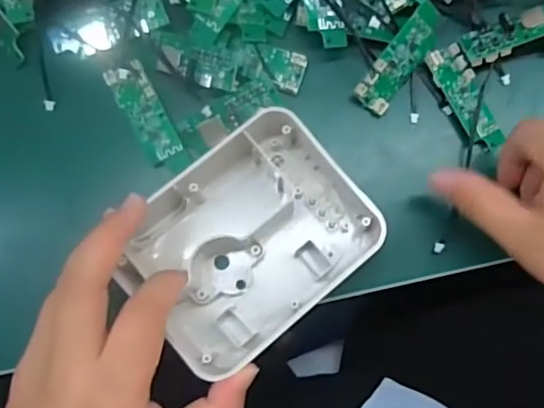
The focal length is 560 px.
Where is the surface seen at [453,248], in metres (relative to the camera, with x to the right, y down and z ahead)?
(0.114, 0.028, 0.336)

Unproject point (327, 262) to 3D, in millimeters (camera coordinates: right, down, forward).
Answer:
(34, 35, 330)

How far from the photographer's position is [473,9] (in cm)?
34.0

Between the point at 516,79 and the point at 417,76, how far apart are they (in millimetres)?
65

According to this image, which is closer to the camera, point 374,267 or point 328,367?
point 374,267

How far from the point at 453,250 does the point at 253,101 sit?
0.15m

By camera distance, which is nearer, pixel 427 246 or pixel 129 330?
pixel 129 330

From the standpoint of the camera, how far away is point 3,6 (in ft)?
1.17

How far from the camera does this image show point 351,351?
0.54 m

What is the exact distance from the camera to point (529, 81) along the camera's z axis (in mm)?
350

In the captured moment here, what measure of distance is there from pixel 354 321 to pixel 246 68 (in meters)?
0.29

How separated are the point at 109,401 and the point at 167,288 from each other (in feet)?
0.19

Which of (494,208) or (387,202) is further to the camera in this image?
(387,202)

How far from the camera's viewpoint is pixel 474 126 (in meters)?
0.34

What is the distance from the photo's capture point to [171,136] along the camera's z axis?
35.4 cm

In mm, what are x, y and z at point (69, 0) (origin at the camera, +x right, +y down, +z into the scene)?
(-111, -114, 356)

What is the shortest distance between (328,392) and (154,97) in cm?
33.0

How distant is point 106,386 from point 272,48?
0.21m

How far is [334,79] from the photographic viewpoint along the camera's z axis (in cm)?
36.0

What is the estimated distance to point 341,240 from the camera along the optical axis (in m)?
0.34

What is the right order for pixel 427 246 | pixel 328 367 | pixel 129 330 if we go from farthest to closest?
pixel 328 367 → pixel 427 246 → pixel 129 330

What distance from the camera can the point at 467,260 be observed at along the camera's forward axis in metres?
0.33

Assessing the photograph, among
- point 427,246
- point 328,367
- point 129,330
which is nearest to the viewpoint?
point 129,330
